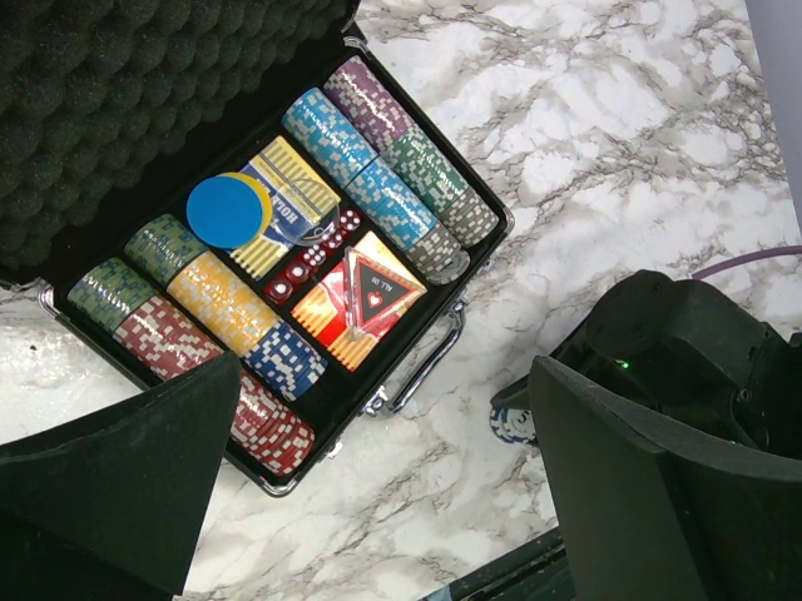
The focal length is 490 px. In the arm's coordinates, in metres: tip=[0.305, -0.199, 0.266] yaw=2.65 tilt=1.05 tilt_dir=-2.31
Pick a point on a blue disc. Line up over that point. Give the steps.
Blue disc: pixel (223, 207)
Where the gripper would land: (279, 367)
Error right in the image ≈ -0.041 m
Error up in the image ≈ 0.110 m
Image right, in the arm's axes = (cos(yaw), sin(yaw)) = (cos(2.65), sin(2.65)) = (-0.882, 0.472)
Image up, in the arm's axes = (-sin(yaw), cos(yaw)) = (-0.472, -0.882)
Move = error right × image right + error up × image up = -0.041 × (-0.882, 0.472) + 0.110 × (-0.472, -0.882) = (-0.016, -0.116) m
Target = tip + move = (0.305, -0.199) + (-0.016, -0.116) = (0.289, -0.315) m
Length of the move = √((-0.016)² + (-0.116)²) = 0.117 m
Lined up to begin with (within 0.02 m)? 0.117 ≥ 0.02, so no
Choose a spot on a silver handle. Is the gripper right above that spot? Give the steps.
Silver handle: pixel (455, 313)
Where the gripper would land: (279, 367)
Error right in the image ≈ 0.143 m
Error up in the image ≈ 0.044 m
Image right, in the arm's axes = (cos(yaw), sin(yaw)) = (cos(2.65), sin(2.65)) = (-0.882, 0.472)
Image up, in the arm's axes = (-sin(yaw), cos(yaw)) = (-0.472, -0.882)
Move = error right × image right + error up × image up = 0.143 × (-0.882, 0.472) + 0.044 × (-0.472, -0.882) = (-0.147, 0.029) m
Target = tip + move = (0.305, -0.199) + (-0.147, 0.029) = (0.158, -0.170) m
Length of the move = √((-0.147)² + 0.029²) = 0.150 m
Lined up (within 0.02 m)? 0.150 ≥ 0.02, so no
